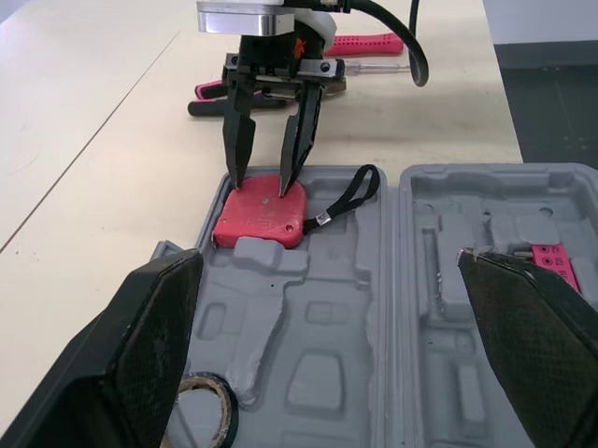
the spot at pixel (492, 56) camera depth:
0.355 meters
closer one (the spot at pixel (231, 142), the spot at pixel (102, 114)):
The spot at pixel (231, 142)
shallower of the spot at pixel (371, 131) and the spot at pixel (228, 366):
The spot at pixel (228, 366)
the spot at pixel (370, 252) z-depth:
0.219 meters
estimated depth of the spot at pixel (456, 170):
0.233 meters
